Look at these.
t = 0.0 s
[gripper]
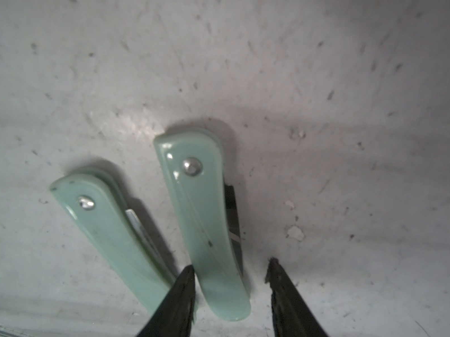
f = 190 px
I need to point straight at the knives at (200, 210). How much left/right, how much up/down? Left by 1.3 cm; up by 4.2 cm
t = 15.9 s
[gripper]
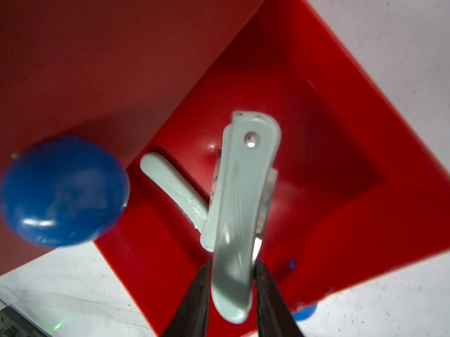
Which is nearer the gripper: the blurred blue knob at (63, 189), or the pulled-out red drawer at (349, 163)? The blurred blue knob
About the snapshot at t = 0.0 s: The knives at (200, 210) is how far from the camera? ~7.2 cm
